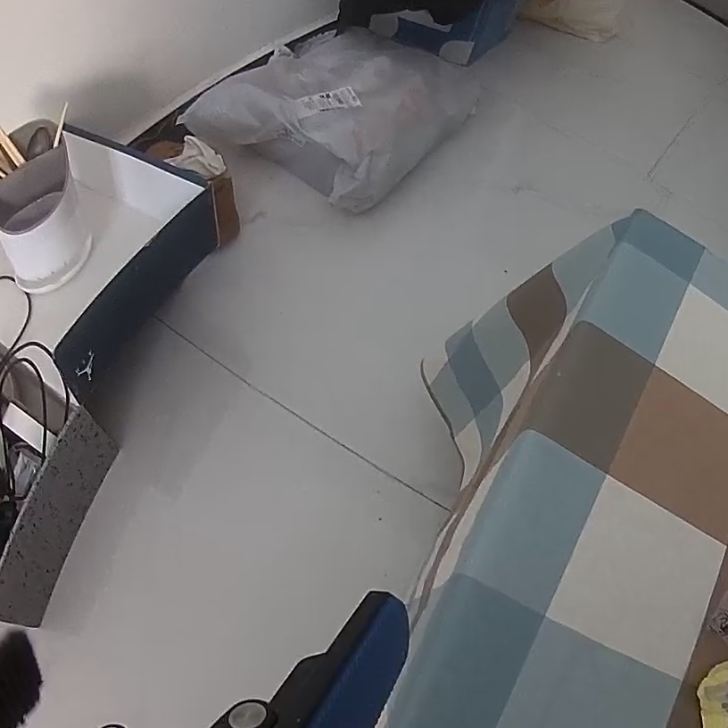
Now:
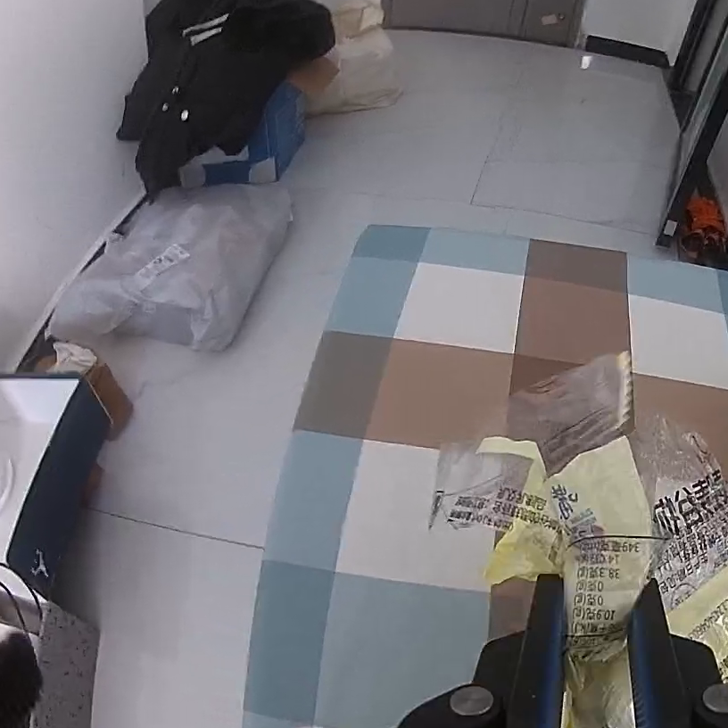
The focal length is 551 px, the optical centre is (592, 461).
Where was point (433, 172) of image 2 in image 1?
[620, 128]
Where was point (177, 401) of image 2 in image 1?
[287, 245]
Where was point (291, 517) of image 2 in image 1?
[507, 535]
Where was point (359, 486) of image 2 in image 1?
[589, 527]
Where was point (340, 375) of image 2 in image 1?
[592, 383]
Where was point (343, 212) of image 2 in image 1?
[521, 128]
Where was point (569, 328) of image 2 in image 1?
out of view
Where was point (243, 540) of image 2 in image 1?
[306, 418]
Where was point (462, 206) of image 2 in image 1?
[637, 175]
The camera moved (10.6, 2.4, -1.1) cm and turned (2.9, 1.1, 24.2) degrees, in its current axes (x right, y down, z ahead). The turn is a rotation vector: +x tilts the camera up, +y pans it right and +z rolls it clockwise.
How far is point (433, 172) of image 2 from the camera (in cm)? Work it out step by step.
Same point in image 1: (620, 128)
Lens distortion: too large to triangulate
Depth ≈ 106.3 cm
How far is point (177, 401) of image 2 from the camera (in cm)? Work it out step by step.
Same point in image 1: (287, 245)
Lens distortion: too large to triangulate
Depth ≈ 64.3 cm
